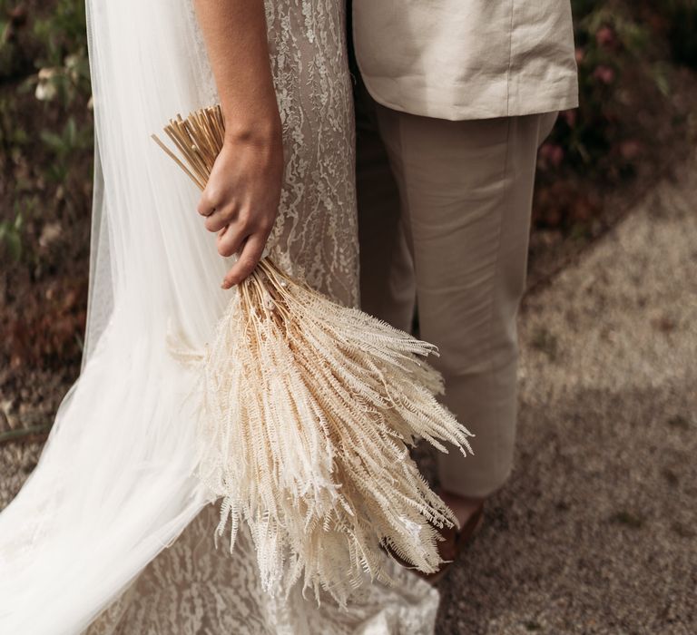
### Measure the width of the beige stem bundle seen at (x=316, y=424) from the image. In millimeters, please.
259 mm

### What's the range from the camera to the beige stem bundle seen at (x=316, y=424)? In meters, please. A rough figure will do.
1.20 m

